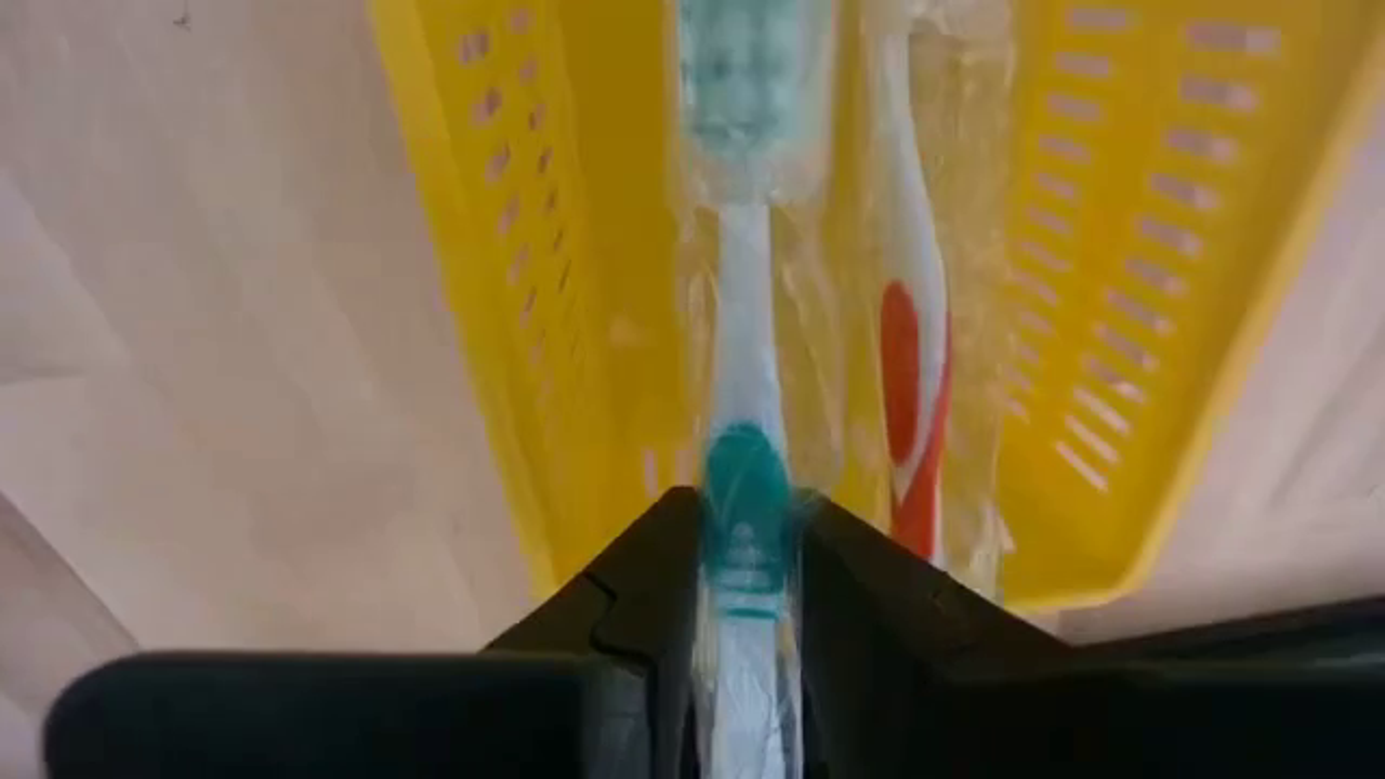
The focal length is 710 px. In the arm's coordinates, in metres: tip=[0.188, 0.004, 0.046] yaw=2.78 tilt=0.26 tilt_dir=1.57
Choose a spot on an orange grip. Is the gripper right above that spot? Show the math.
Orange grip: pixel (905, 345)
Spot straight below the gripper: (755, 512)
Offset right in the image: about 0.025 m
Offset up in the image: about 0.021 m
Image right, in the arm's axes = (cos(yaw), sin(yaw)) = (cos(2.78), sin(2.78)) = (-0.935, 0.354)
Image up, in the arm's axes = (-sin(yaw), cos(yaw)) = (-0.354, -0.935)
Move = offset right * image right + offset up * image up = 0.025 * (-0.935, 0.354) + 0.021 * (-0.354, -0.935) = (-0.031, -0.011) m
Goal = tip + move = (0.188, 0.004) + (-0.031, -0.011) = (0.157, -0.007) m
Length of the move = sqrt((-0.031)^2 + (-0.011)^2) = 0.033 m
Lined up (within 0.02 m)? 0.033 >= 0.02, so no
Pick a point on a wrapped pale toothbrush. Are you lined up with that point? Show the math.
Wrapped pale toothbrush: pixel (743, 282)
Spot straight below the gripper: (755, 512)
Offset right in the image: about -0.002 m
Offset up in the image: about 0.036 m
Image right, in the arm's axes = (cos(yaw), sin(yaw)) = (cos(2.78), sin(2.78)) = (-0.935, 0.354)
Image up, in the arm's axes = (-sin(yaw), cos(yaw)) = (-0.354, -0.935)
Move = offset right * image right + offset up * image up = -0.002 * (-0.935, 0.354) + 0.036 * (-0.354, -0.935) = (-0.011, -0.034) m
Goal = tip + move = (0.188, 0.004) + (-0.011, -0.034) = (0.177, -0.030) m
Length of the move = sqrt((-0.011)^2 + (-0.034)^2) = 0.036 m
Lined up (within 0.02 m)? 0.036 >= 0.02, so no
